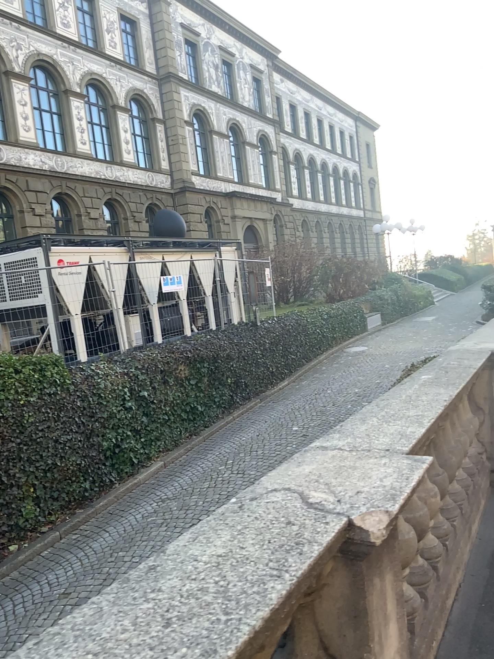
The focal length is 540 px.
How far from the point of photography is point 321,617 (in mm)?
1472

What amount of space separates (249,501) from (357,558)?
0.33 metres

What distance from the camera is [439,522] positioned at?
113 inches

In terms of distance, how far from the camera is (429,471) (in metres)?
2.88

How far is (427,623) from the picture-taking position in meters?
2.28

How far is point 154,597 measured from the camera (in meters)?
0.97

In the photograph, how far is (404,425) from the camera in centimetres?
205

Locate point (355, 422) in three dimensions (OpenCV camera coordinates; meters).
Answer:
(0.42, 0.39, 2.10)

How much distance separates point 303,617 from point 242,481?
395 mm

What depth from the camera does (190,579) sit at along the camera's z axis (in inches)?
40.2

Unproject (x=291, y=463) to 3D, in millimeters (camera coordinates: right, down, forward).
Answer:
(138, 432, 1670)

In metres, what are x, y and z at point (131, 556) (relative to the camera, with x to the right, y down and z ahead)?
(-0.25, 0.51, 1.18)

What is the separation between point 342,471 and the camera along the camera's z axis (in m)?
1.57

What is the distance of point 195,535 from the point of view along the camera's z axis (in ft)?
3.99
